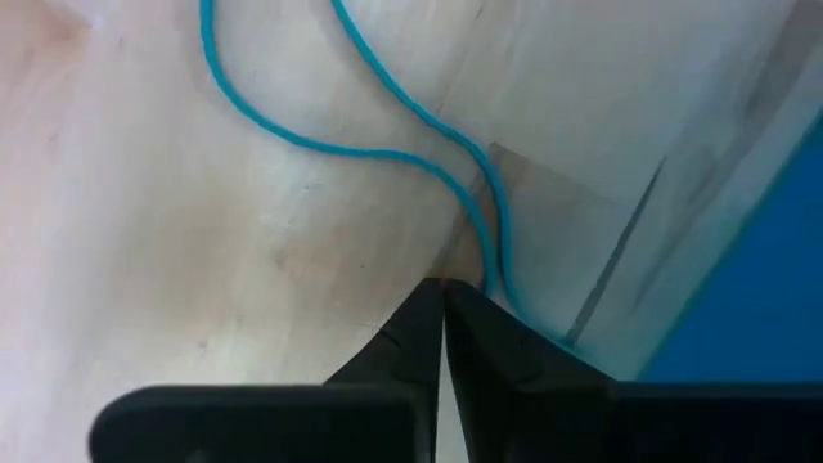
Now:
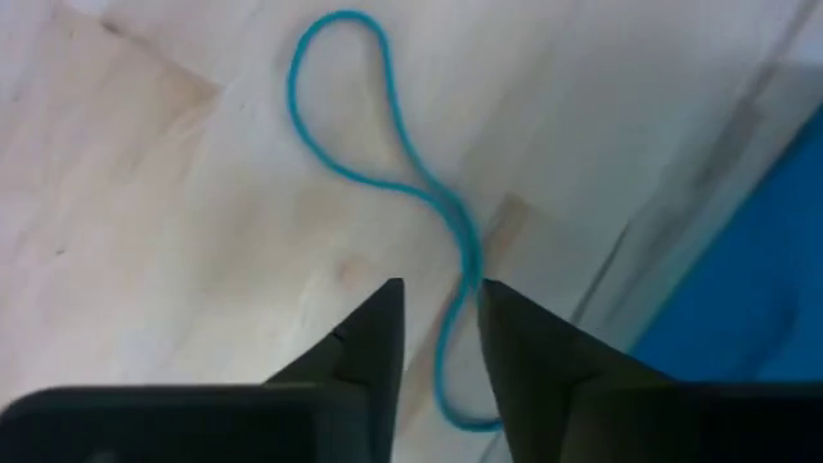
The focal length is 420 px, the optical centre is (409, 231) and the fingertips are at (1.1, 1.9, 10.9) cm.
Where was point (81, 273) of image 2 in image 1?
out of view
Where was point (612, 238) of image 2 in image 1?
[641, 188]
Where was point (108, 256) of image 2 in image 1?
out of view
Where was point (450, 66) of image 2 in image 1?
out of view
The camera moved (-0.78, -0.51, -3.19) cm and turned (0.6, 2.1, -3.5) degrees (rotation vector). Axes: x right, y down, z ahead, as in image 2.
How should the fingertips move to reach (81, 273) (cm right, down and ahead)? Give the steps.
Same point in image 1: out of view, so can't triangulate
Estimated depth ≈ 12.4 cm
Right of the camera = (x − centre x) × depth ÷ focal length = (81 − 409) × 12.4 ÷ 420 = -9.7 cm
Down from the camera = (y − centre y) × depth ÷ focal length = (273 − 231) × 12.4 ÷ 420 = 1.2 cm
Offset = (right, down, depth) − fingertips = (-9.7, 1.2, 12.4) − (1.1, 1.9, 10.9) = (-10.8, -0.7, 1.5) cm
Is that point where the fingertips would close? no
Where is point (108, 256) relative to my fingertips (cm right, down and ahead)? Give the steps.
Same point in image 1: out of view, so can't triangulate
Estimated depth ≈ 12.4 cm
Right of the camera = (x − centre x) × depth ÷ focal length = (108 − 409) × 12.4 ÷ 420 = -8.9 cm
Down from the camera = (y − centre y) × depth ÷ focal length = (256 − 231) × 12.4 ÷ 420 = 0.7 cm
Offset = (right, down, depth) − fingertips = (-8.9, 0.7, 12.4) − (1.1, 1.9, 10.9) = (-10.0, -1.2, 1.5) cm
Is that point where the fingertips would close? no
